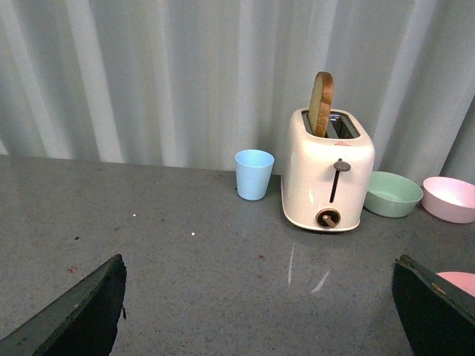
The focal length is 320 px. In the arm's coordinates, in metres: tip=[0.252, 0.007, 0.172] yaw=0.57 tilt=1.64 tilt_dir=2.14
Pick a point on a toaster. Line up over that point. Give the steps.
Toaster: pixel (324, 180)
Spot straight below the gripper: below the image
Error right in the image ≈ 0.145 m
Error up in the image ≈ 0.384 m
Image right, in the arm's axes = (cos(yaw), sin(yaw)) = (cos(0.57), sin(0.57)) = (0.842, 0.540)
Image up, in the arm's axes = (-sin(yaw), cos(yaw)) = (-0.540, 0.842)
Move = error right · image right + error up · image up = 0.145 · (0.842, 0.540) + 0.384 · (-0.540, 0.842) = (-0.085, 0.402) m
Goal = tip + move = (0.252, 0.007) + (-0.085, 0.402) = (0.167, 0.409) m
Length of the move = √((-0.085)² + 0.402²) = 0.411 m
Lined up already (within 0.02 m)? 0.411 ≥ 0.02, so no
